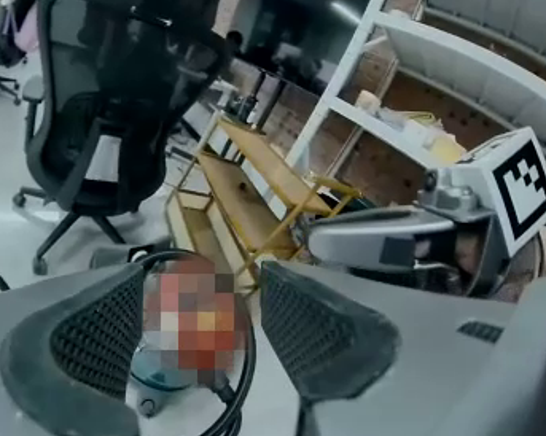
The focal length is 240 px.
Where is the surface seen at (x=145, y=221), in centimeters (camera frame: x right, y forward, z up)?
(-70.3, 125.1, -5.2)

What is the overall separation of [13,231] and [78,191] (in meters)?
0.569

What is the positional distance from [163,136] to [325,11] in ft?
3.991

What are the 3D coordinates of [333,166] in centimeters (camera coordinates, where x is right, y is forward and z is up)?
(42.3, 167.8, 34.0)

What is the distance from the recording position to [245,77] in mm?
1949

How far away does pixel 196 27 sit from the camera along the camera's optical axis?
0.436 m

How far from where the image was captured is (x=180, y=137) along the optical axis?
2.234 meters

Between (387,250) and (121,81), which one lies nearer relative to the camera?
(387,250)

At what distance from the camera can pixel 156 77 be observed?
512 mm

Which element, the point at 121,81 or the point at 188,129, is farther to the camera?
the point at 188,129

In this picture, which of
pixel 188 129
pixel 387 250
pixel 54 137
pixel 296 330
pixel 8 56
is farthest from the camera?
pixel 188 129

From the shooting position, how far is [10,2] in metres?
0.517

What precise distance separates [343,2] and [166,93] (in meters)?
1.191

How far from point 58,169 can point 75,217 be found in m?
0.353

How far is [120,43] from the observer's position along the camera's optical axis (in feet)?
1.246

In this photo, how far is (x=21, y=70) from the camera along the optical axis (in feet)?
4.231

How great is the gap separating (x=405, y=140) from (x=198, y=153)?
0.954 m

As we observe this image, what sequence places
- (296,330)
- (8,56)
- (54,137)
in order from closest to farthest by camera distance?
(296,330), (54,137), (8,56)

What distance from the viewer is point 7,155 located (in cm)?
83.8

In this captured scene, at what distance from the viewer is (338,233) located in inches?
7.25

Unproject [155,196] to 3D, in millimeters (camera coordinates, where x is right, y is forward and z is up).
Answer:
(-749, 1434, 112)

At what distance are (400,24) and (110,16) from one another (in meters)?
1.073
